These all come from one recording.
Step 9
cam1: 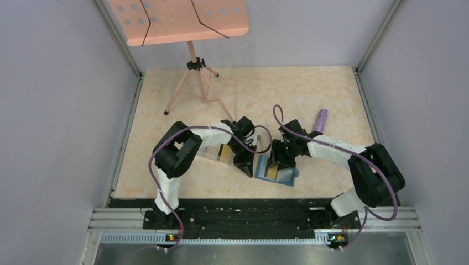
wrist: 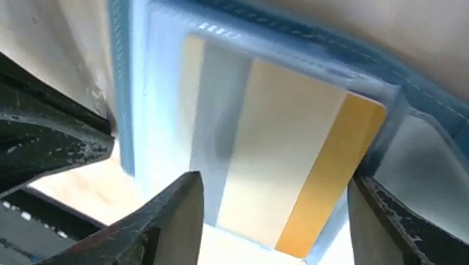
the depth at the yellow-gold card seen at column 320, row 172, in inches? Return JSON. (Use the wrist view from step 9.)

{"answer_in": 5.4}

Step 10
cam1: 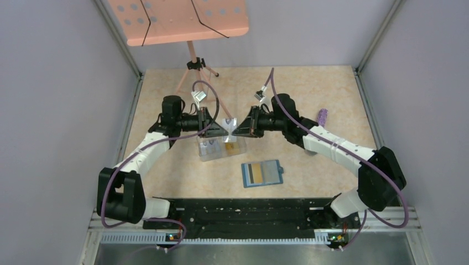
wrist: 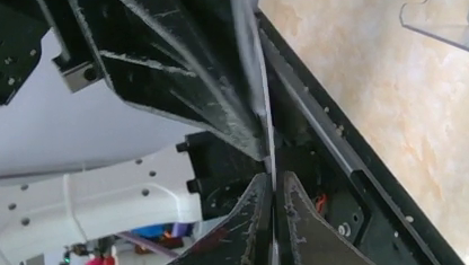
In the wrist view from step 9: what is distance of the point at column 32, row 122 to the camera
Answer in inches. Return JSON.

{"answer_in": 6.6}

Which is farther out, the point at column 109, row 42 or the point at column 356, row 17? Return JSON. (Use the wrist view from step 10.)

{"answer": "point at column 356, row 17"}

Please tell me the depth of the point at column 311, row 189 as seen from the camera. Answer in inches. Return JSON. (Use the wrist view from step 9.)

{"answer_in": 5.7}

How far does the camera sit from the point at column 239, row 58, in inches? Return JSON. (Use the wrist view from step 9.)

{"answer_in": 4.9}

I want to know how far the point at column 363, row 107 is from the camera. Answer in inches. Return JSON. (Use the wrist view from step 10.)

{"answer_in": 18.3}

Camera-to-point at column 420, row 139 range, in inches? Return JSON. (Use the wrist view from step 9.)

{"answer_in": 4.7}

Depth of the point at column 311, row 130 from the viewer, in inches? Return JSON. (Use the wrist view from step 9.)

{"answer_in": 5.1}

